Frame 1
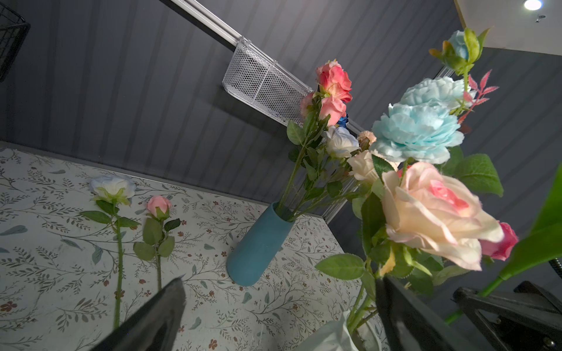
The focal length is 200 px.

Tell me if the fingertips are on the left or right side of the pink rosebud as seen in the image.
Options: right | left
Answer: left
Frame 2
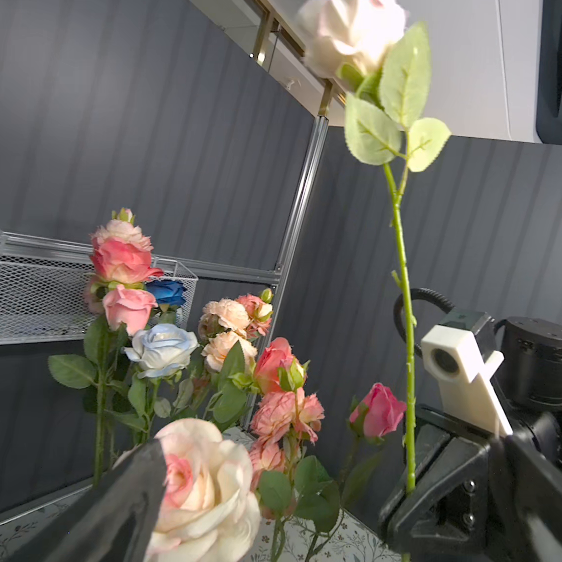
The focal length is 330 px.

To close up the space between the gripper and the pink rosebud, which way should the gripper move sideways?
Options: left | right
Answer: left
